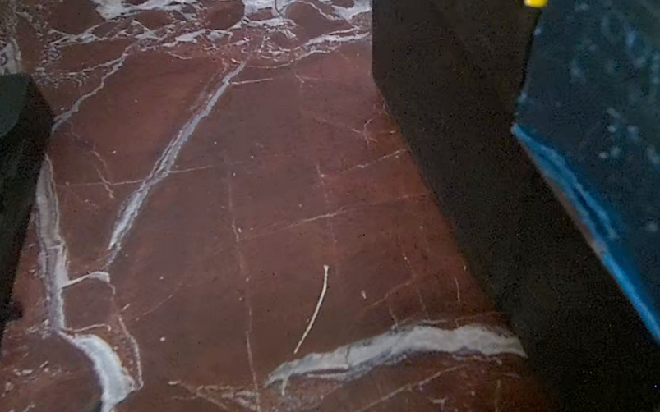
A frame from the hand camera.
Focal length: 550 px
From where the picture was taken, the spot at pixel column 366, row 336 is about 8 inches away.
Between the spot at pixel column 375, row 251 and the spot at pixel column 487, row 249, the greater distance from the camera belongs to the spot at pixel column 375, row 251.
When the spot at pixel column 52, row 72 and the spot at pixel column 523, row 66 are compared by camera distance, the farther is the spot at pixel column 52, row 72.
The depth gap between the spot at pixel column 127, row 272 and the farther spot at pixel column 53, row 37 is 3 inches.
A string stretched from the spot at pixel column 375, row 251 to the spot at pixel column 53, row 37 would measure 9 inches.
